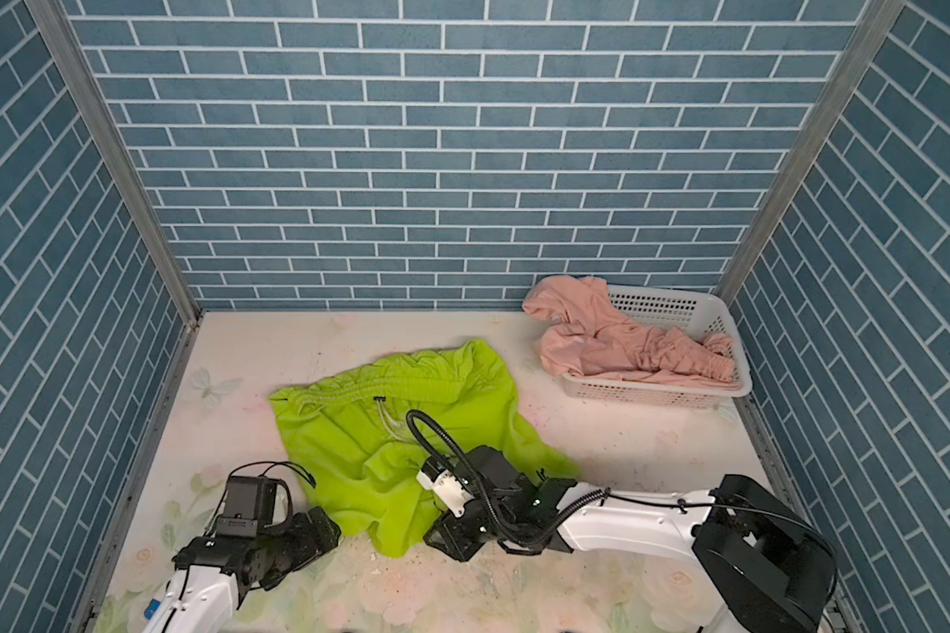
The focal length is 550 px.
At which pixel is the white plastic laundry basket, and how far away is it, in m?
(703, 313), 1.149 m
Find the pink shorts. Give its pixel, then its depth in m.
(578, 332), 1.102 m
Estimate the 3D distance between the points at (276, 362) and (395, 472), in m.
0.389
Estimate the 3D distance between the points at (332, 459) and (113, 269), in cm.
52.6
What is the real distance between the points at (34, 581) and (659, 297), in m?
1.191
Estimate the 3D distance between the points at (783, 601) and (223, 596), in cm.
52.2
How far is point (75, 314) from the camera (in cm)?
88.3
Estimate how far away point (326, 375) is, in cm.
113.5
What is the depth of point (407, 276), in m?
1.216
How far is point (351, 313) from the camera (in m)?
1.266
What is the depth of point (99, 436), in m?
0.942
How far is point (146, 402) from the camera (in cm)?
110.4
